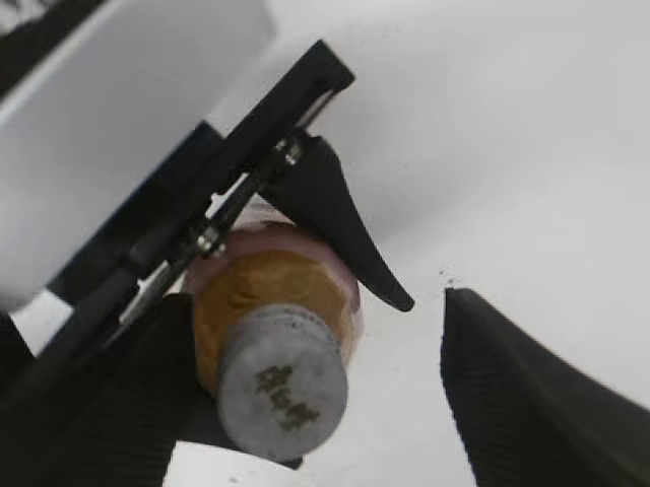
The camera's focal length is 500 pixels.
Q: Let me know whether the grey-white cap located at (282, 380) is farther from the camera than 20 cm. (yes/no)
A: no
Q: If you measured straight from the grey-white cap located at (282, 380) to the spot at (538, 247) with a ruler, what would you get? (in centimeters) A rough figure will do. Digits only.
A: 29
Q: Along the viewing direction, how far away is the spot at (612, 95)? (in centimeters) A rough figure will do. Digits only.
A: 34
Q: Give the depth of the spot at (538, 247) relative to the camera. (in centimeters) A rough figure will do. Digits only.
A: 34
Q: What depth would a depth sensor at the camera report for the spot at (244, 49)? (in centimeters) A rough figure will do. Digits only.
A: 8
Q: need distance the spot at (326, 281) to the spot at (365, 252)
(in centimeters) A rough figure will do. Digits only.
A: 2
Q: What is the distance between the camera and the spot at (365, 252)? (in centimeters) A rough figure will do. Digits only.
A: 16
